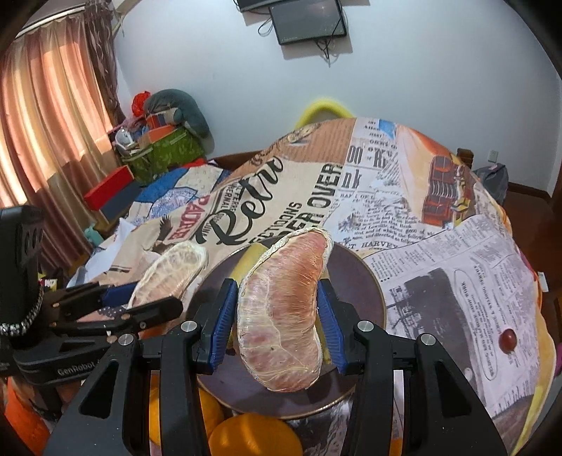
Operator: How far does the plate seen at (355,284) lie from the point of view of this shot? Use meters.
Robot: 0.188
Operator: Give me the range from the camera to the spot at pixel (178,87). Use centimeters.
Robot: 129.9
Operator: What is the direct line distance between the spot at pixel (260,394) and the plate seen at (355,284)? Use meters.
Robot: 0.129
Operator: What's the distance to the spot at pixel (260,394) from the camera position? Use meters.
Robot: 0.141
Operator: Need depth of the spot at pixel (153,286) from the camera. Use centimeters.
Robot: 15.8
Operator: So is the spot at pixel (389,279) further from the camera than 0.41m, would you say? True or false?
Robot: False.
